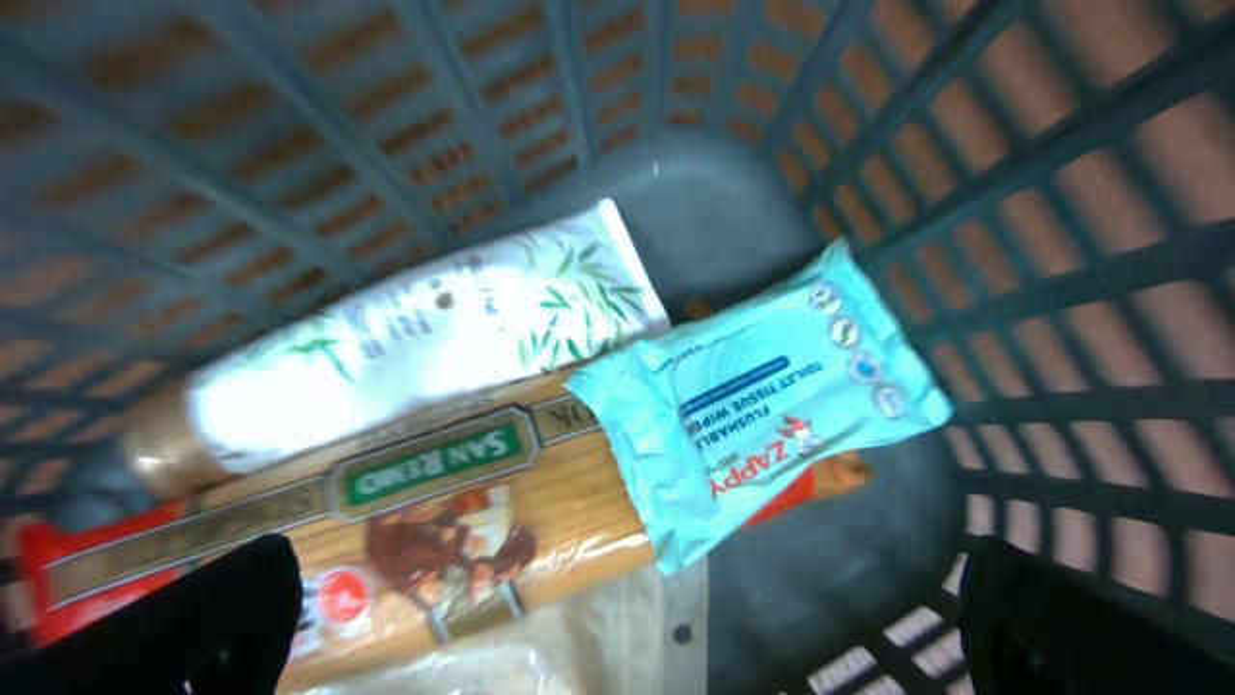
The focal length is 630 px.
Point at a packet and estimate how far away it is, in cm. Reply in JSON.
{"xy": [786, 383], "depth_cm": 23.2}
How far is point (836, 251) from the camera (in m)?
0.26
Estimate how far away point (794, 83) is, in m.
0.23
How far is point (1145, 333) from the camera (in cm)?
15.2
